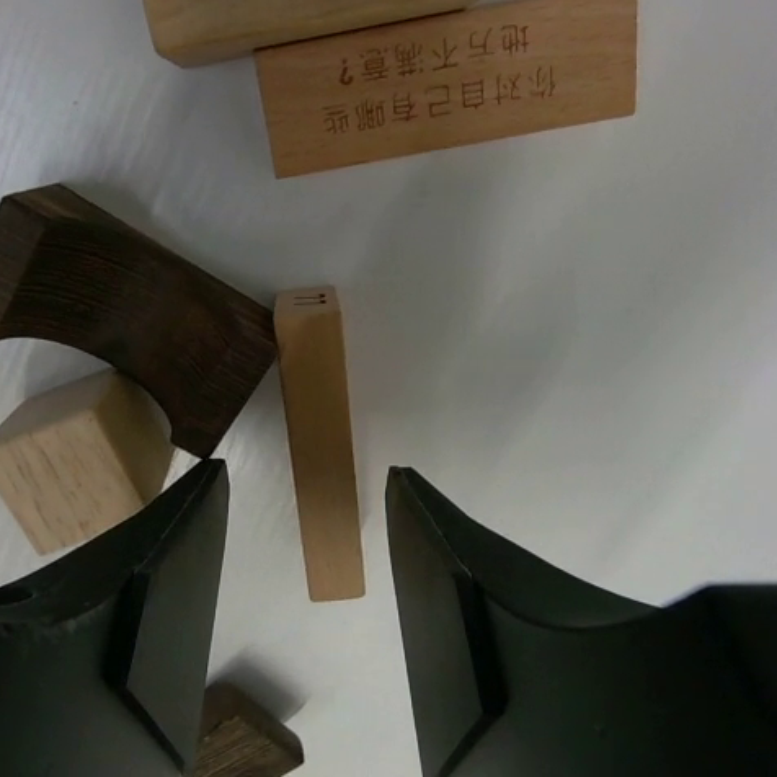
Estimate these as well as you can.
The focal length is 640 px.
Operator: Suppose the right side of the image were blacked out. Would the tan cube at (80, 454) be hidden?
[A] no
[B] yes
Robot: [A]
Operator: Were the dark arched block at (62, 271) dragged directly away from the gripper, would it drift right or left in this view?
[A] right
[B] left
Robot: [B]
